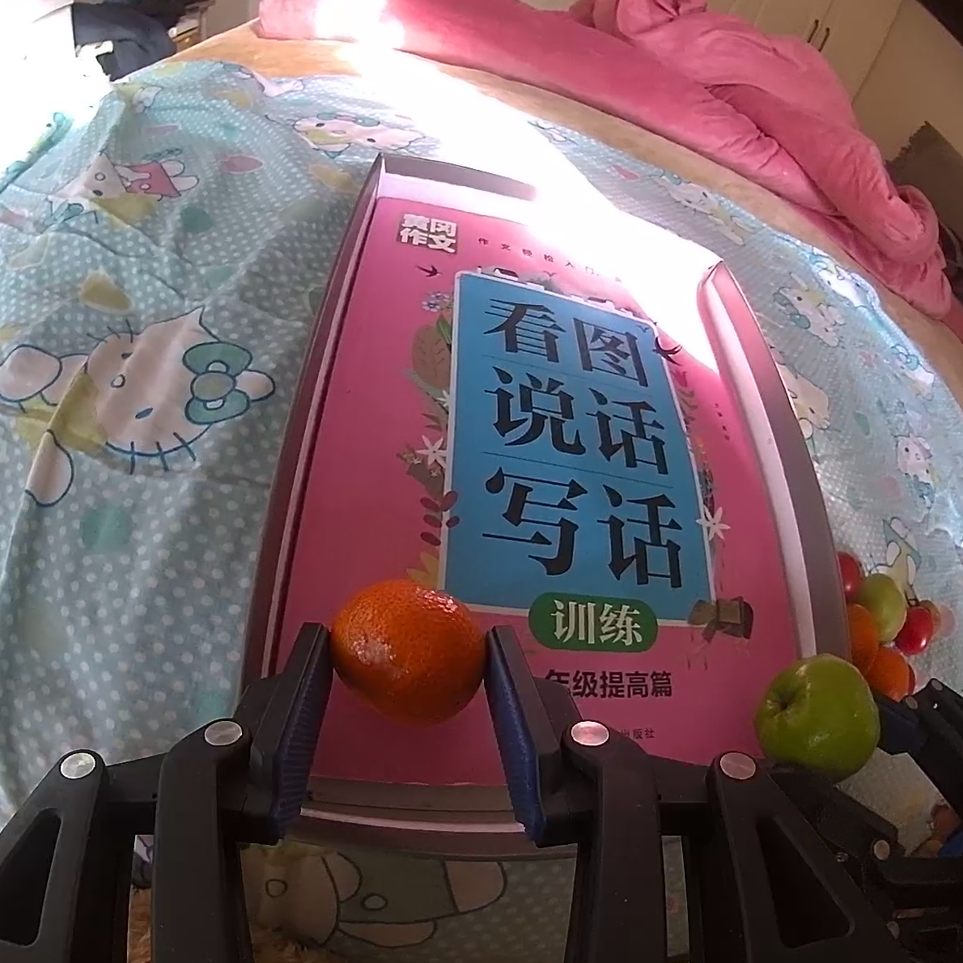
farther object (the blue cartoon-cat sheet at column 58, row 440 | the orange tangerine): The blue cartoon-cat sheet
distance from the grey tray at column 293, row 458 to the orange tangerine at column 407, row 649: 7cm
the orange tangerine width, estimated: 4cm
